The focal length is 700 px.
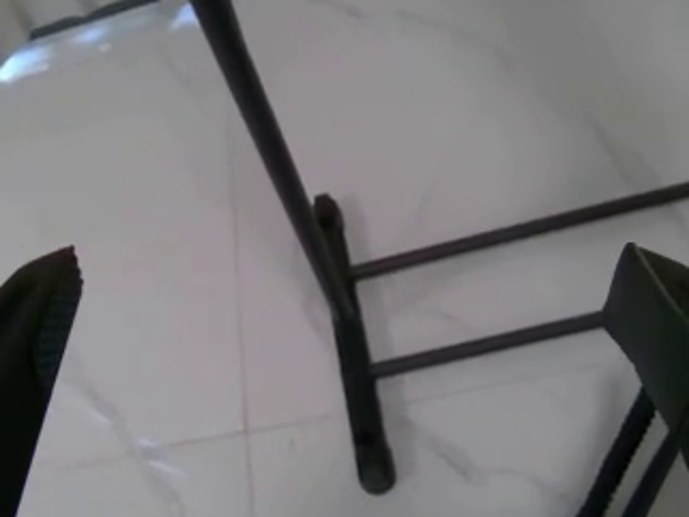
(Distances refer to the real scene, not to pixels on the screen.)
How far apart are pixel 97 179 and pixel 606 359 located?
0.772 metres

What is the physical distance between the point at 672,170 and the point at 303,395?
0.531 m

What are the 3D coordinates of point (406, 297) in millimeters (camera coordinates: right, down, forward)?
(74, 48, 869)

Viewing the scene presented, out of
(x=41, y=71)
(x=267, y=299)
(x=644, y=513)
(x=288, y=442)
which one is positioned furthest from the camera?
(x=41, y=71)

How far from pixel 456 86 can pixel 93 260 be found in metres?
0.581

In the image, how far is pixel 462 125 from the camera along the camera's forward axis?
100.7cm

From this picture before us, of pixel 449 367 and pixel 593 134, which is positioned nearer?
pixel 449 367

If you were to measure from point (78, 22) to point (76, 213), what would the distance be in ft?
1.483

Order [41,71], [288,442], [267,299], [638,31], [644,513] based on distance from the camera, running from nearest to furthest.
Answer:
[644,513]
[288,442]
[267,299]
[638,31]
[41,71]

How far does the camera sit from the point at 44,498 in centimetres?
79.9

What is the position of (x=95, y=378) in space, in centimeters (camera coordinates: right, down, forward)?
(-32.3, 15.6, 88.1)

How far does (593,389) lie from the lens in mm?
765

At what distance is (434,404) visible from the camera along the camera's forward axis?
0.786 metres

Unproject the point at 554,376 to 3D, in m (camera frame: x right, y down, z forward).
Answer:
(0.227, 0.130, 0.780)

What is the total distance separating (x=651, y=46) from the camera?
1.019m

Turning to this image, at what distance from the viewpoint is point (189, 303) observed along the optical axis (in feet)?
3.026

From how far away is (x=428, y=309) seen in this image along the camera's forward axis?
85.4cm

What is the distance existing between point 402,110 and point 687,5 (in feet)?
1.398

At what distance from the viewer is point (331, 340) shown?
2.799 ft

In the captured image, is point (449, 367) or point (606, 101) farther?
point (606, 101)

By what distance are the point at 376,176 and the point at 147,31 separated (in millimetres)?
576

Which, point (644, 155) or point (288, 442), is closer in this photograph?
point (288, 442)

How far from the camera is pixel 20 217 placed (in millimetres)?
1068
